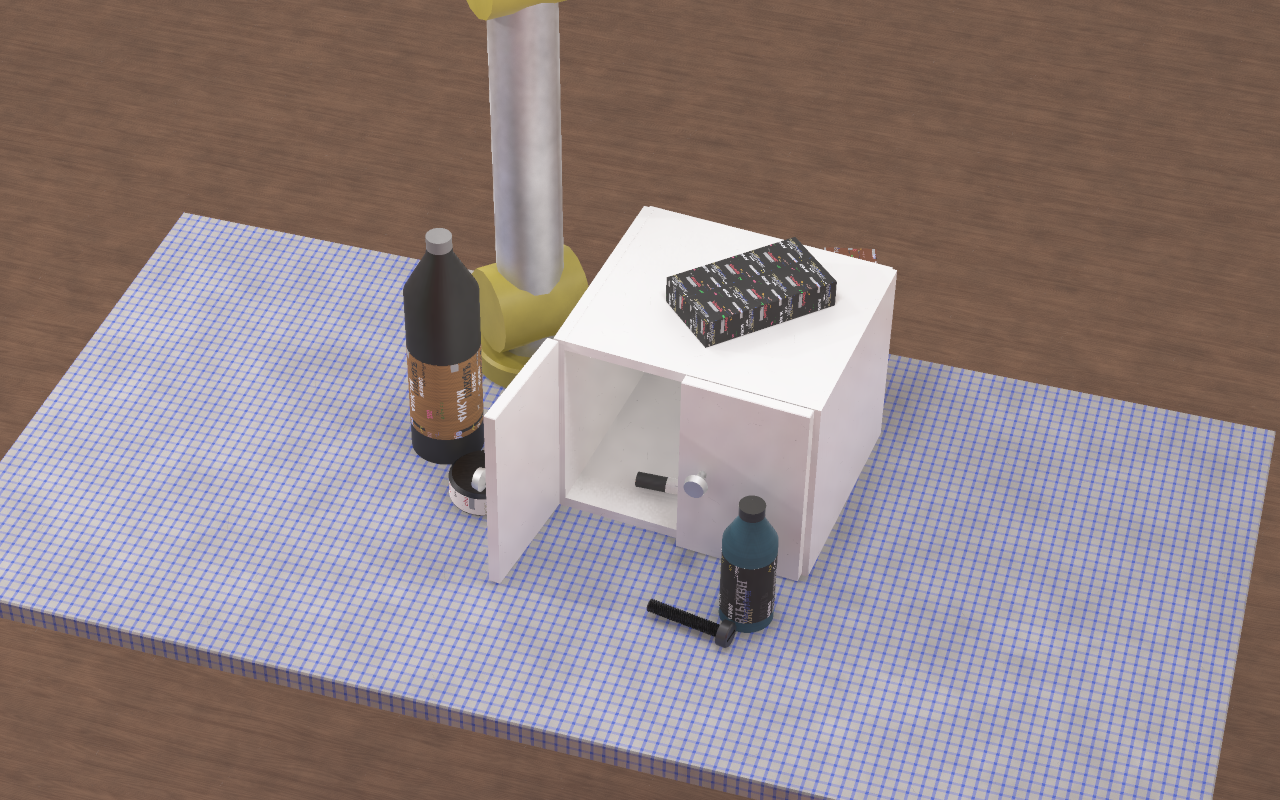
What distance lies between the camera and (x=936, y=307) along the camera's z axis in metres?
4.713

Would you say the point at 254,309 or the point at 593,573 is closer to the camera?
the point at 593,573

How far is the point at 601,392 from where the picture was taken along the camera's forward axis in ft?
9.977

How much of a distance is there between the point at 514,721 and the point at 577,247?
85.22 inches

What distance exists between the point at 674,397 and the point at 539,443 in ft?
0.991

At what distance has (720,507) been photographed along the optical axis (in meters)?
2.904

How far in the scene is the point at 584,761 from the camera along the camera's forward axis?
3871 millimetres

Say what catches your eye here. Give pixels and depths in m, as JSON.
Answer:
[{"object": "bolt", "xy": [696, 622], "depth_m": 2.853}, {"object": "bottle", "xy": [749, 568], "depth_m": 2.804}]

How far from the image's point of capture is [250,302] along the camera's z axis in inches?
130.09

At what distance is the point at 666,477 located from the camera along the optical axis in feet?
9.902

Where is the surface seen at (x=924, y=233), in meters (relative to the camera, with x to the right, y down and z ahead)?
(0.543, -0.318, 4.883)

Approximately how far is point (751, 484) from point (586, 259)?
199.0cm

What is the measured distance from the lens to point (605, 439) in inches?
121.81

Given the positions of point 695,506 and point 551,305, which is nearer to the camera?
point 695,506

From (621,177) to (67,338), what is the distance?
1119mm

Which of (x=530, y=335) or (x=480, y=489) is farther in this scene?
(x=530, y=335)

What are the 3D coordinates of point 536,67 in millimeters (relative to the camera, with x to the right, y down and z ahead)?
(-118, -378, 2909)

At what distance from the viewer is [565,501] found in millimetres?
3019
